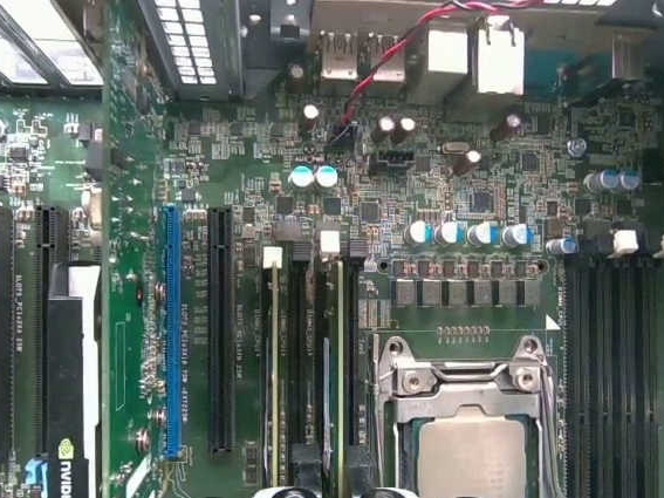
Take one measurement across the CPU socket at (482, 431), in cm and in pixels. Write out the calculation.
Physical span ~ 7.3 cm
Opposite edges: (375, 431), (554, 431)
Span in the image = 554 - 375 = 179 px
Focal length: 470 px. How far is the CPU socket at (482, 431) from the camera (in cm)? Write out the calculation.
Depth = focal length * physical span / span in the image = 470 * 7.3 / 179 = 19.2 cm
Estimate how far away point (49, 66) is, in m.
0.153
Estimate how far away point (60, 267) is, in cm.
11.1
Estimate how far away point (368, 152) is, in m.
0.182
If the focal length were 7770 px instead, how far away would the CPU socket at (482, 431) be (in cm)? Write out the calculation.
Depth = focal length * physical span / span in the image = 7770 * 7.3 / 179 = 316.9 cm
